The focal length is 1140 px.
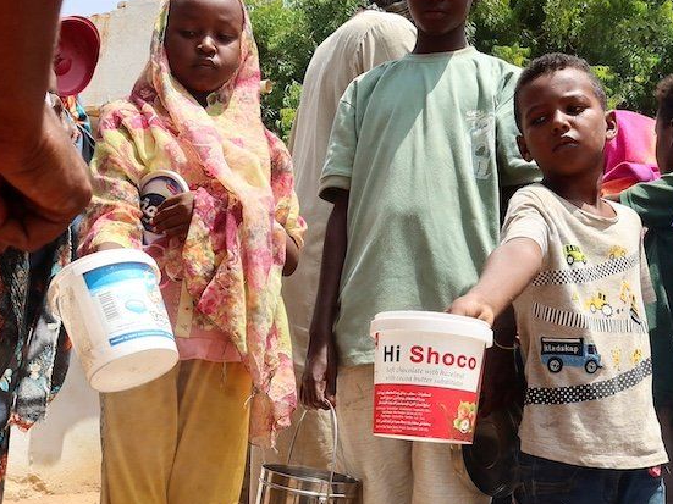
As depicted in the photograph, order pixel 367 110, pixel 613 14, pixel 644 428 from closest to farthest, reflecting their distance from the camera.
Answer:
pixel 644 428 → pixel 367 110 → pixel 613 14

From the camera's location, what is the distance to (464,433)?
262cm

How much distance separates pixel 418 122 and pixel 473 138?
18cm

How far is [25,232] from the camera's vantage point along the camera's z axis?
1.13m

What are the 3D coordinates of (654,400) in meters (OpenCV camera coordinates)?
(1.10, 0.52, 3.94)

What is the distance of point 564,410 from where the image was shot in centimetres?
307

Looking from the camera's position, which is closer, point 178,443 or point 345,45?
point 178,443

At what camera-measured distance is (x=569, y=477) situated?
307 cm

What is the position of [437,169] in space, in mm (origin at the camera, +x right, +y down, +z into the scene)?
(318, -260, 3562)

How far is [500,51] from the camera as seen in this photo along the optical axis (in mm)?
12106

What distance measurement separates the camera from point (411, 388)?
260cm

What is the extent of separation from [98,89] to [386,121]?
6312 mm

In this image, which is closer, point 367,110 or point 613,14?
point 367,110

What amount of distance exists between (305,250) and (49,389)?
1.09 metres

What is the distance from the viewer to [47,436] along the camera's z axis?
9091 mm

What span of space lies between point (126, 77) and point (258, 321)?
21.0 ft

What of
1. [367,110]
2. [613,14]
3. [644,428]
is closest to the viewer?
[644,428]

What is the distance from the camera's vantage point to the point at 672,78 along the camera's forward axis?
15.3 ft

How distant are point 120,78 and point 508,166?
20.6 ft

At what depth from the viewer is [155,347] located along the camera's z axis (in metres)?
2.47

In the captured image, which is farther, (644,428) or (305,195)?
(305,195)

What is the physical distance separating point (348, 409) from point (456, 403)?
36.9 inches

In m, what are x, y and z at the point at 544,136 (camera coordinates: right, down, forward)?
(0.61, -0.34, 3.35)
